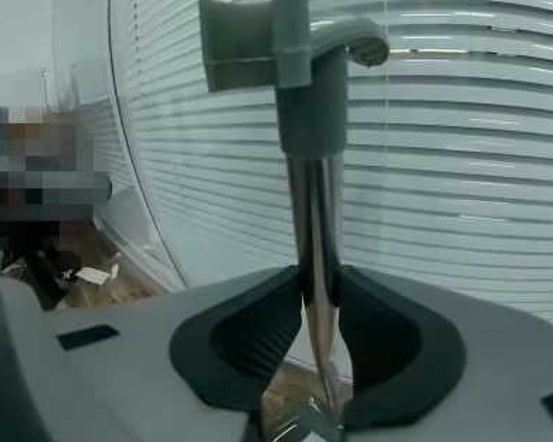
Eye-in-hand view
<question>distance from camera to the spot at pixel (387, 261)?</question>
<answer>264 mm</answer>
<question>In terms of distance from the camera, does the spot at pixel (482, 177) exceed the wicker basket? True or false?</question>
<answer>Not in frame</answer>
